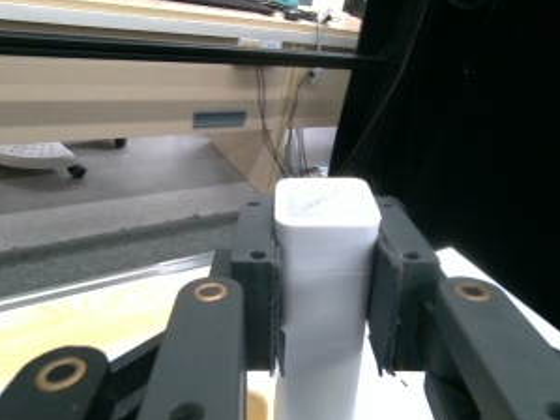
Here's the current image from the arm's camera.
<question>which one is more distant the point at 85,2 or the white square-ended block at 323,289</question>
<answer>point at 85,2</answer>
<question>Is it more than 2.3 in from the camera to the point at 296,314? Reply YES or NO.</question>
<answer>YES</answer>
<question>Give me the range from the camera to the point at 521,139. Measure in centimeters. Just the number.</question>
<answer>125.8</answer>
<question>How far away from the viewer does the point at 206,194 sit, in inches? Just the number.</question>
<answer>69.6</answer>
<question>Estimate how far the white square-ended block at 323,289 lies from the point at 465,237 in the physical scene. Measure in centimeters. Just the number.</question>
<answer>154.0</answer>
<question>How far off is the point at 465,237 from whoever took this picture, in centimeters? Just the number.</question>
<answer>148.0</answer>
